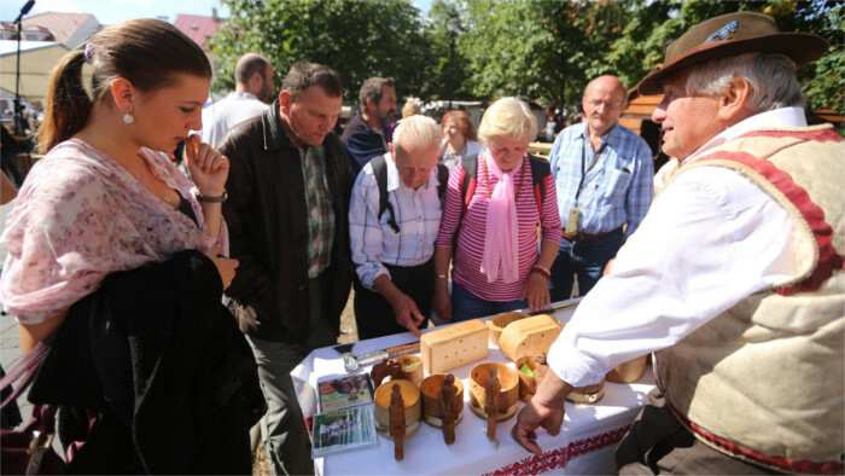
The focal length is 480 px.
Input: Width of the carved wooden cup @ <503, 394> please. Give it in cm.
Output: 13 centimeters
Input: How far off is the lanyard with badge @ <583, 173> from whoever took this picture, in cm?
Output: 217 centimeters
